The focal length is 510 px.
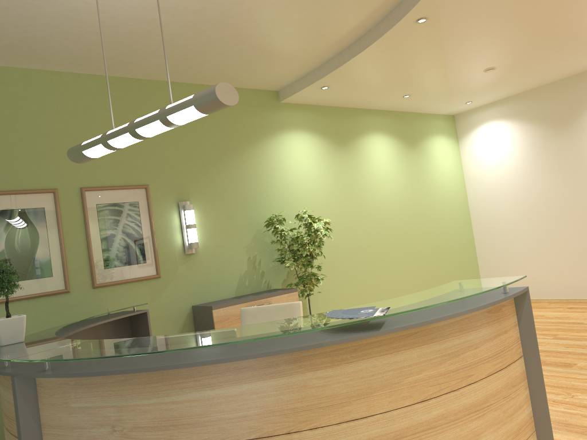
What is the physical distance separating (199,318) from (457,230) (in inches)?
201

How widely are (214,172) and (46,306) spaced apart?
2285 millimetres

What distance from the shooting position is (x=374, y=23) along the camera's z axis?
4.98 metres

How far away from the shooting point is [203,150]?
232 inches

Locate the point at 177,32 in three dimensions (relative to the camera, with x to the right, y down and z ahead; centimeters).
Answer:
(-103, -168, 454)

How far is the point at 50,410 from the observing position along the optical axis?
2286 mm

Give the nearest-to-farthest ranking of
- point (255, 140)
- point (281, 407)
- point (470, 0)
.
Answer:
point (281, 407) < point (470, 0) < point (255, 140)

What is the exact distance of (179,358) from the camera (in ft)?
6.89

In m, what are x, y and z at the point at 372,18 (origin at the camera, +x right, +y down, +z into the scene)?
(0.75, -1.92, 4.85)

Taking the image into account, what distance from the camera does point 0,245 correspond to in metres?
4.52

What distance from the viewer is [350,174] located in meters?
7.30

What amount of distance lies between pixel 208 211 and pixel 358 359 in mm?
3985

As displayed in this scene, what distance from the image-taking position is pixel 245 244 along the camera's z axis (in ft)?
19.9

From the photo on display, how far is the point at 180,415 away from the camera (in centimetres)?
206

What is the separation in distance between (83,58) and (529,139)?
6.60 m

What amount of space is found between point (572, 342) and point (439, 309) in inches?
156

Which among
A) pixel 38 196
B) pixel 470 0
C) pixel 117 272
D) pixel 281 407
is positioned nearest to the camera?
pixel 281 407

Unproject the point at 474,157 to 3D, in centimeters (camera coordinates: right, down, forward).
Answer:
(315, -109, 884)

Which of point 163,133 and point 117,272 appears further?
point 163,133

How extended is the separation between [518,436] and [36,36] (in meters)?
4.51

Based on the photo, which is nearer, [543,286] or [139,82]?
[139,82]

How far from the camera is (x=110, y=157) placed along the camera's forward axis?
5.23 meters
